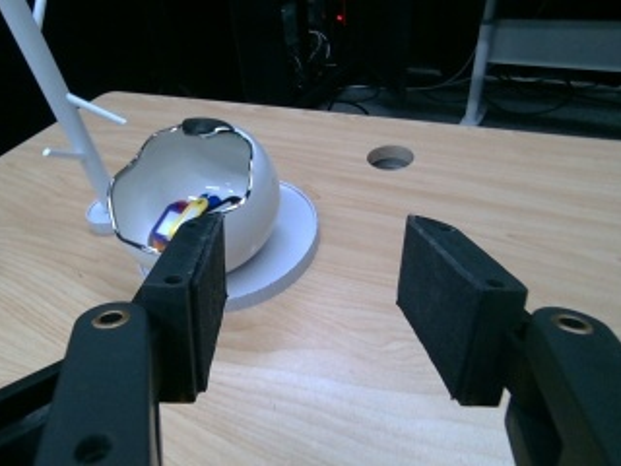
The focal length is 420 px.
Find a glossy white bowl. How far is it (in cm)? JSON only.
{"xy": [200, 158], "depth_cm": 38.5}
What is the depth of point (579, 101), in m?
1.709
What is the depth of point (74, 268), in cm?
40.7
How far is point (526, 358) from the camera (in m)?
0.067
